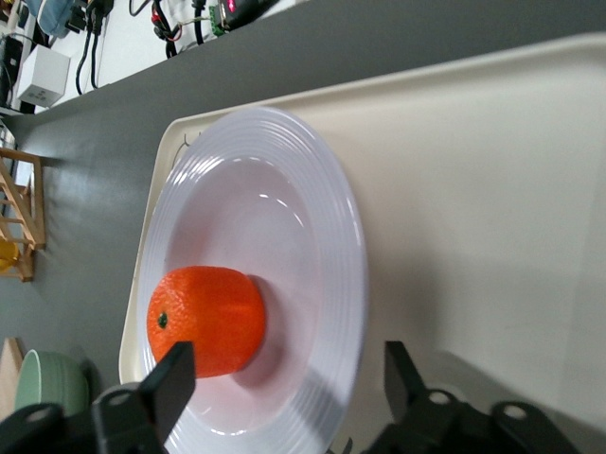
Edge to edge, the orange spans 7.1 centimetres.
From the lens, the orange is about 20.0 centimetres away.
